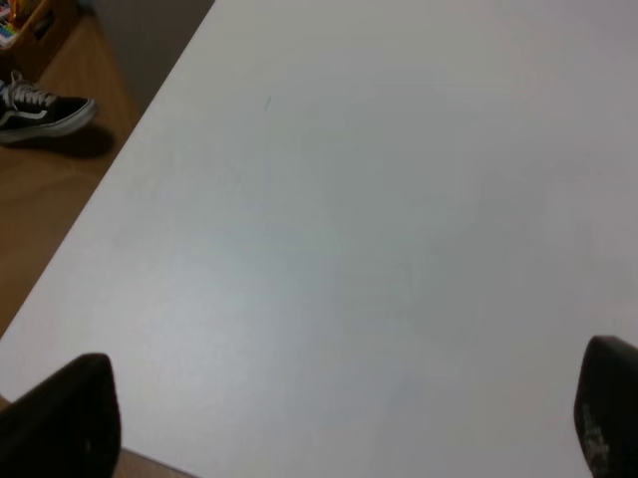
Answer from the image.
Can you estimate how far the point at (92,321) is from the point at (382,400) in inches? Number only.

7.0

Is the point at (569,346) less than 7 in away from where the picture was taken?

No

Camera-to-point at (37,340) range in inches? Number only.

14.1

